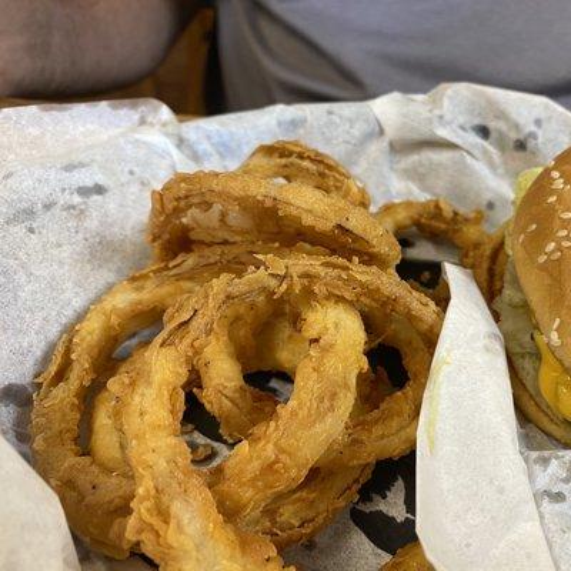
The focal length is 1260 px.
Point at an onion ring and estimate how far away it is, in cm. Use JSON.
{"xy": [83, 370], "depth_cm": 36.6}
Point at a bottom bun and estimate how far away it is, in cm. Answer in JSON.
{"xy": [531, 364], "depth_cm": 38.8}
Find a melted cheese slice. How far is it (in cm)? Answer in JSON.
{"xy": [568, 393], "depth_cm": 37.0}
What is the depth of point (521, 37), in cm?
47.9
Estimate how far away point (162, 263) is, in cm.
39.1
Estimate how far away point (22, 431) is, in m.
0.364
